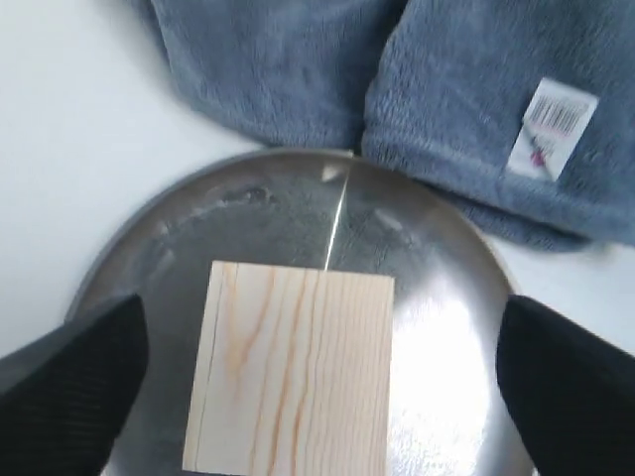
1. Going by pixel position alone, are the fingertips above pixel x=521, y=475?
Yes.
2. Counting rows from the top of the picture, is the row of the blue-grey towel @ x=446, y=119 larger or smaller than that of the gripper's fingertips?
Smaller.
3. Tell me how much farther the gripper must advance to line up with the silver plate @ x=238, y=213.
About 17 cm.
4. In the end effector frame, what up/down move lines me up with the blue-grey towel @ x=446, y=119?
3 cm up.
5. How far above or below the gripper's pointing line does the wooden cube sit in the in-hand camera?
5 cm down.
